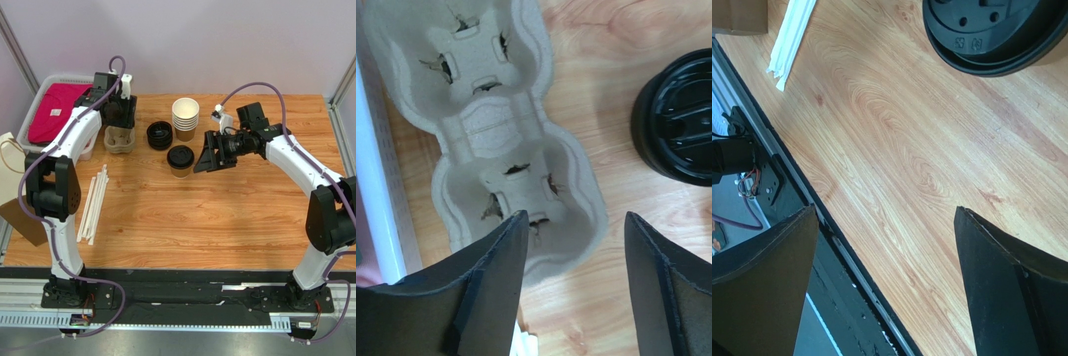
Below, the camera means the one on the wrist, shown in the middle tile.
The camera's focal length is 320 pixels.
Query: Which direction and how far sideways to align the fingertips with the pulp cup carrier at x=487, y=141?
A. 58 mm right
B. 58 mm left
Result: B
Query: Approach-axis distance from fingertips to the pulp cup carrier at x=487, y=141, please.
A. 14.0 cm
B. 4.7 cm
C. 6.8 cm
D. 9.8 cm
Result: C
